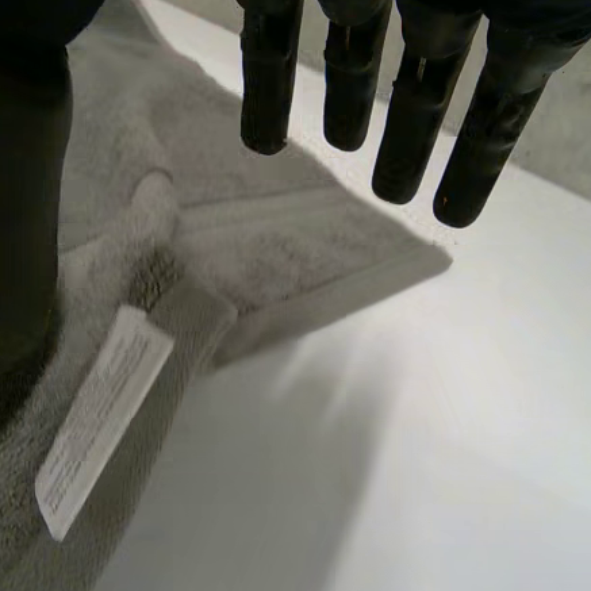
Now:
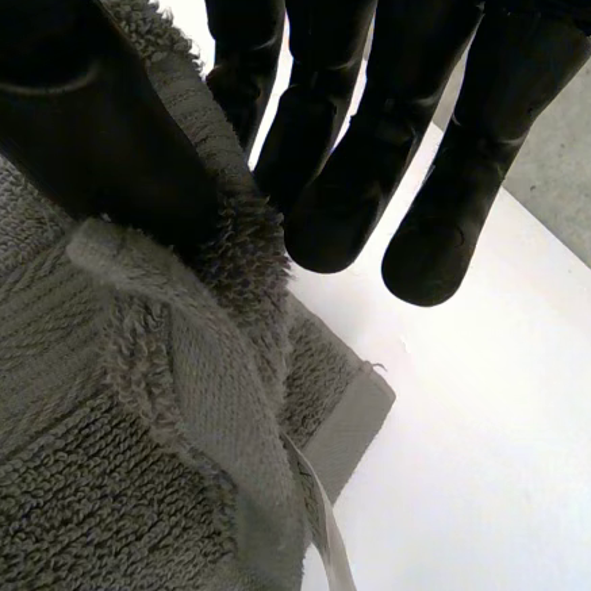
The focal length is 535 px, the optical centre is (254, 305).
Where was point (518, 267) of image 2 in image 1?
[540, 215]
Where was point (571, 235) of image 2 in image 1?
[570, 182]
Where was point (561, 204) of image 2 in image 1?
[555, 160]
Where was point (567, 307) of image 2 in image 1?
[586, 234]
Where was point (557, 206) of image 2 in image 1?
[552, 162]
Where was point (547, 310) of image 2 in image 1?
[572, 239]
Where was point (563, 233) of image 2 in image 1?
[563, 181]
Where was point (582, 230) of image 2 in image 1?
[578, 175]
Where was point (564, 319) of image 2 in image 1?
[588, 243]
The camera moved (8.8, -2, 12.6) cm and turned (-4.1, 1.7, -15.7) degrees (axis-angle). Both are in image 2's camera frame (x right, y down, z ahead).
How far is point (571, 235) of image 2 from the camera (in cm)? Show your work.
In image 1: (570, 182)
Lens distortion: small
With the camera's turn undone = (570, 182) rotated by (4.1, -1.7, 15.7) degrees = (579, 232)
Shift in x = 579 − 571 = 8 px, too small to triangulate
Depth ≈ 52.6 cm
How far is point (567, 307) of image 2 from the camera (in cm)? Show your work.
In image 1: (586, 234)
Lens distortion: small
With the camera's turn undone = (586, 234) rotated by (4.1, -1.7, 15.7) degrees = (578, 287)
Shift in y = 287 − 307 = -20 px
Pixels from centre = 287 − 305 = -18 px
Depth = (focal length × move down − pixels from centre × move ahead) ÷ shift = (535 × (-2) − (-18) × 12.6) ÷ (-20) = (-1070 − (-226.8)) ÷ (-20) = -843.2 ÷ (-20) = 42.2 cm
